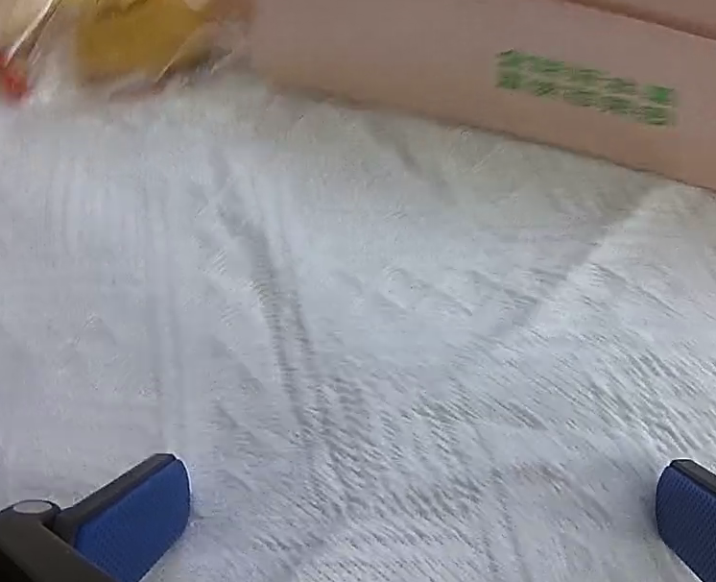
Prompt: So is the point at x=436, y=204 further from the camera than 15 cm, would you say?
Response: yes

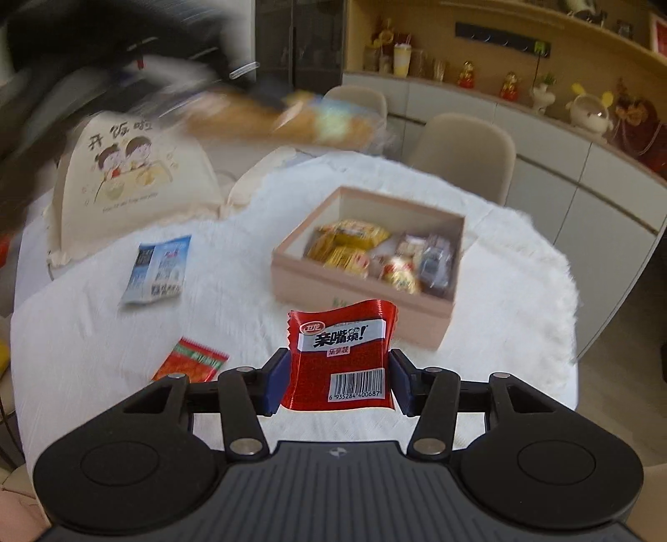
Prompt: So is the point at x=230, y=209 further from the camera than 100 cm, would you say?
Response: no

